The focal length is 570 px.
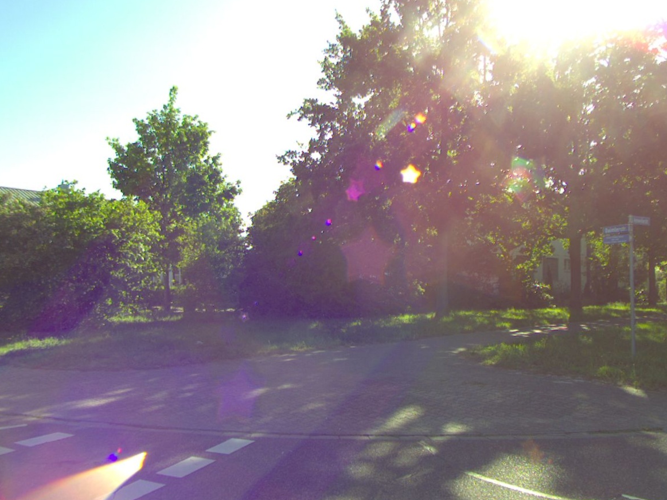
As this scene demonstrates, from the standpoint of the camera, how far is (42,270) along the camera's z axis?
562 inches

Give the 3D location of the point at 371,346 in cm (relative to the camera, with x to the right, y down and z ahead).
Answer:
(85, 209, 1294)

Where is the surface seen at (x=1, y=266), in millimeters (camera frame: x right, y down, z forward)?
(-7970, 375, 12859)

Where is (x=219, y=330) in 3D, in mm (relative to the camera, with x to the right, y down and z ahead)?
(-2993, 2022, 14562)

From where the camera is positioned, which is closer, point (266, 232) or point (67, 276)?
point (67, 276)

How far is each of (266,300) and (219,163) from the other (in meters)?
7.79

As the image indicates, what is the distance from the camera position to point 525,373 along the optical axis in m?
9.70

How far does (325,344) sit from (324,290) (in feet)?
27.6

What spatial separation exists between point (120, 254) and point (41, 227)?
6.81 feet

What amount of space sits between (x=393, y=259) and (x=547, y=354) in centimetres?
1503

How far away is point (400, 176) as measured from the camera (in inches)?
758

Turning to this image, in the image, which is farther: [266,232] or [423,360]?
[266,232]

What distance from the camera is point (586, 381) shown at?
30.4 ft

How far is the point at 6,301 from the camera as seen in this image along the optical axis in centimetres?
1352

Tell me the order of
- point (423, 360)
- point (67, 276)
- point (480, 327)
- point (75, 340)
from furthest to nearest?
point (480, 327), point (67, 276), point (75, 340), point (423, 360)

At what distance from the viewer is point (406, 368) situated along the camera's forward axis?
982 centimetres

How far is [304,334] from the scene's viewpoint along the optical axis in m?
14.5

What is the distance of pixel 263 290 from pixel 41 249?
813cm

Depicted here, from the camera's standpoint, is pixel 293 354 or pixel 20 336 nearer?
pixel 293 354

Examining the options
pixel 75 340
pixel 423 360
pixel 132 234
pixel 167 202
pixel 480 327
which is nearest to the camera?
pixel 423 360

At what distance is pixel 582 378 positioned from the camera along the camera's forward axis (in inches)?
366

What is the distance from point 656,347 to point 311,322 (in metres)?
8.77

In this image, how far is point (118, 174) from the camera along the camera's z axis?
2612 centimetres
